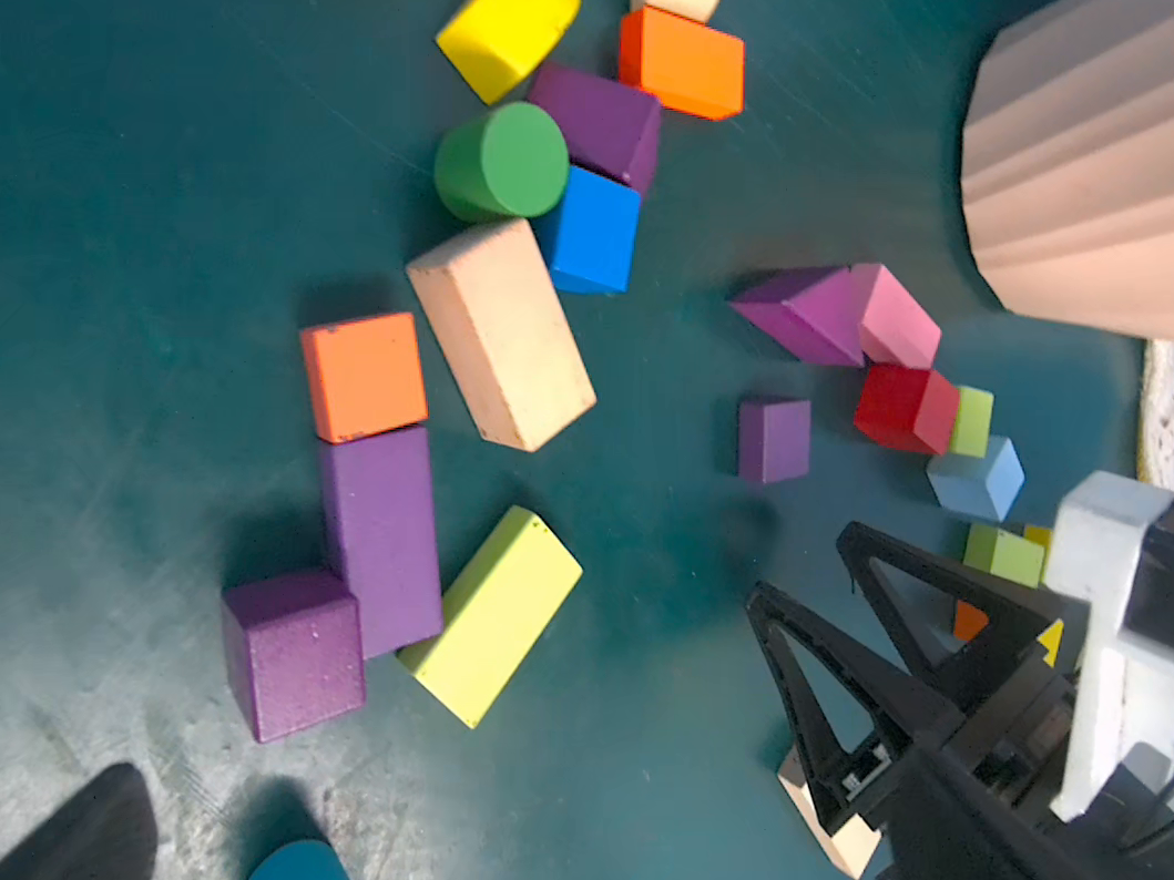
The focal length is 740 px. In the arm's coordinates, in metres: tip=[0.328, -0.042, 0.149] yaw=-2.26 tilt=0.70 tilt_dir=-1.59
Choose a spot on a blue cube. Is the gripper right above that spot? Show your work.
Blue cube: at (587, 232)
Going straight down, the gripper lands at: (247, 522)
Gap right in the image ≈ 0.093 m
Gap up in the image ≈ 0.077 m
Image right, in the arm's axes = (cos(yaw), sin(yaw)) = (cos(-2.26), sin(-2.26)) = (-0.636, -0.772)
Image up, in the arm's axes = (-sin(yaw), cos(yaw)) = (0.772, -0.636)
Move = gap right × image right + gap up × image up = 0.093 × (-0.636, -0.772) + 0.077 × (0.772, -0.636) = (0.000, -0.121) m
New position = tip + move = (0.328, -0.042) + (0.000, -0.121) = (0.328, -0.163) m
Distance to move = √(0.000² + (-0.121)²) = 0.121 m
Lined up (within 0.02 m)? 0.121 ≥ 0.02, so no
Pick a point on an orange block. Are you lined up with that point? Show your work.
Orange block: at (683, 61)
Going straight down, the gripper lands at: (247, 522)
Gap right in the image ≈ 0.147 m
Gap up in the image ≈ 0.136 m
Image right, in the arm's axes = (cos(yaw), sin(yaw)) = (cos(-2.26), sin(-2.26)) = (-0.636, -0.772)
Image up, in the arm's axes = (-sin(yaw), cos(yaw)) = (0.772, -0.636)
Move = gap right × image right + gap up × image up = 0.147 × (-0.636, -0.772) + 0.136 × (0.772, -0.636) = (0.012, -0.200) m
New position = tip + move = (0.328, -0.042) + (0.012, -0.200) = (0.340, -0.242) m
Distance to move = √(0.012² + (-0.200)²) = 0.200 m
Lined up (within 0.02 m)? 0.200 ≥ 0.02, so no
